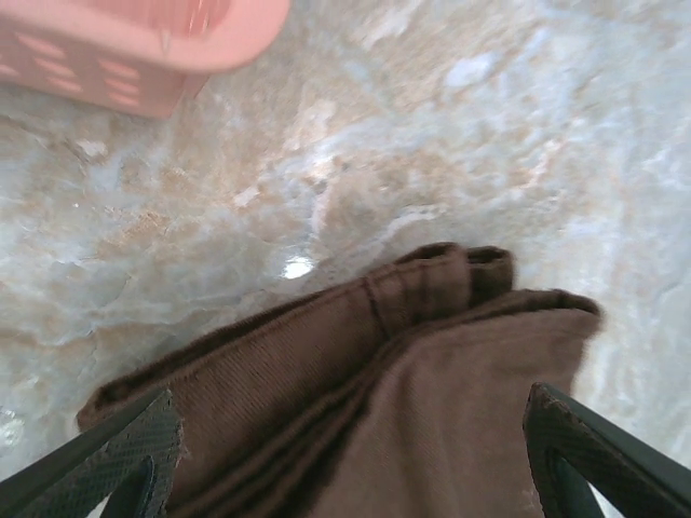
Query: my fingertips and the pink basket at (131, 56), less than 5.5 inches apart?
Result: yes
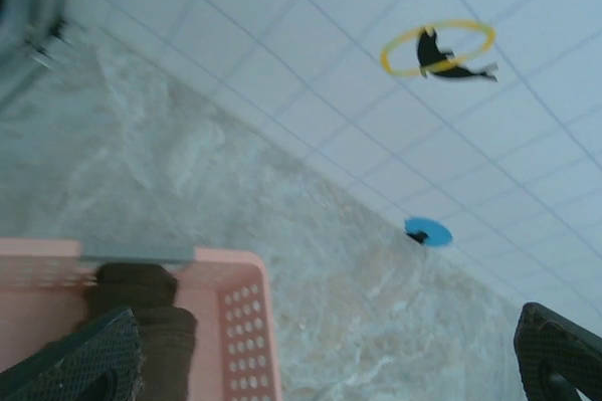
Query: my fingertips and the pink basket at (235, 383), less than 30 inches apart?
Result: yes
